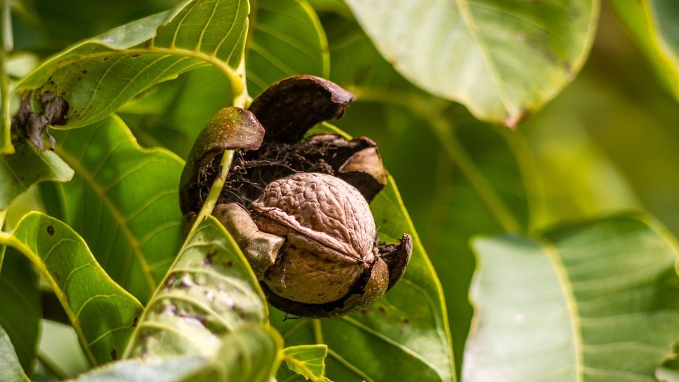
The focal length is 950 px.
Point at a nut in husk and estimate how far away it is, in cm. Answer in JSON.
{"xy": [298, 200], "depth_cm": 25.3}
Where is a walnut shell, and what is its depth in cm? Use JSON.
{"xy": [315, 236], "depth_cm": 24.7}
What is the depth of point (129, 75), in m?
0.267
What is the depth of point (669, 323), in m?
0.354
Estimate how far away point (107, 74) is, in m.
0.265
